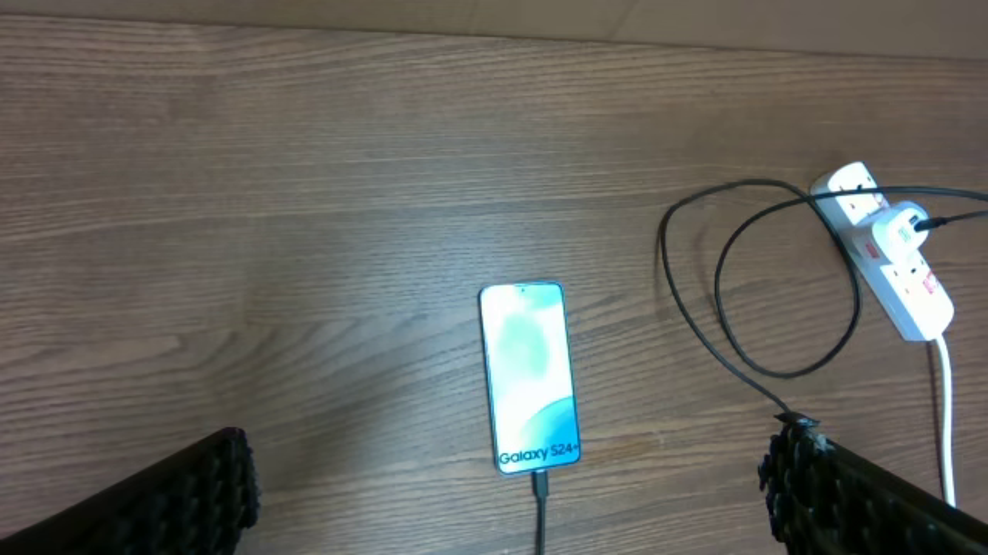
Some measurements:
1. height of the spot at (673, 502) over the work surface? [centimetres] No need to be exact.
0 cm.
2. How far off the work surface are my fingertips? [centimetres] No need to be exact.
33 cm.
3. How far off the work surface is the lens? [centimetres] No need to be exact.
42 cm.
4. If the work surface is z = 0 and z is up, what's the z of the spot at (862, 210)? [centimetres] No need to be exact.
3 cm.
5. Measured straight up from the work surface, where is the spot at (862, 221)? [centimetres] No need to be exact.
3 cm.
